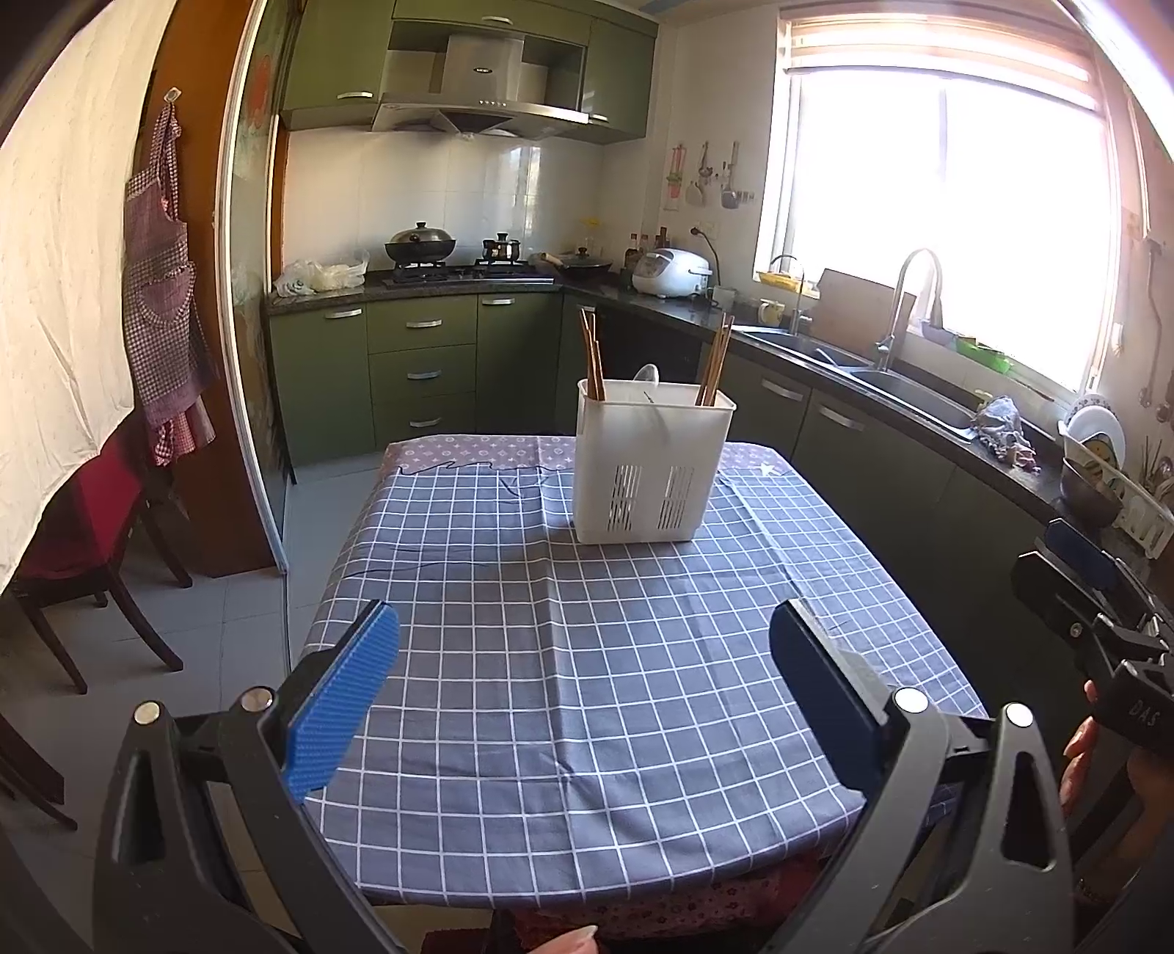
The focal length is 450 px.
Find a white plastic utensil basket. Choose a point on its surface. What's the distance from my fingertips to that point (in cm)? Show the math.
Where the fingertips would meet: pixel (582, 598), depth ≈ 13.1 cm
White plastic utensil basket: pixel (646, 445), depth ≈ 40.6 cm
Forward = object depth - fingertip depth = 40.6 - 13.1 = 27.5 cm
Right of the fingertips ≈ 5.7 cm
Down from the fingertips ≈ -6.6 cm
Total distance = √(forward² + right² + down²) = √(27.5² + 5.7² + (-6.6)²) = 28.8 cm
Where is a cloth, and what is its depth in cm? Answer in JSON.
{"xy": [585, 723], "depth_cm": 28.5}
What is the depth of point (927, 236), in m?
1.023
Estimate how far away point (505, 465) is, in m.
0.589
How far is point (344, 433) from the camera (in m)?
1.734
